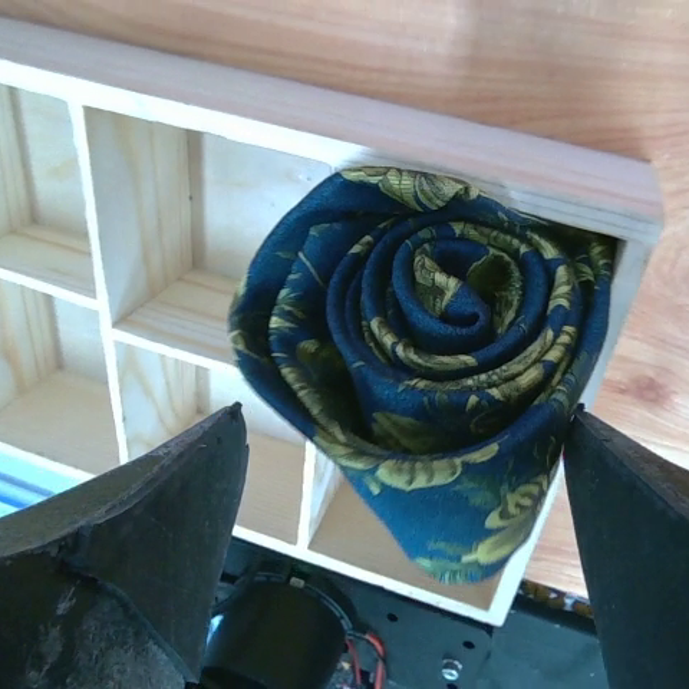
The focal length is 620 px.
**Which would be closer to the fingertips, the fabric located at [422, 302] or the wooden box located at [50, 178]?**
fabric

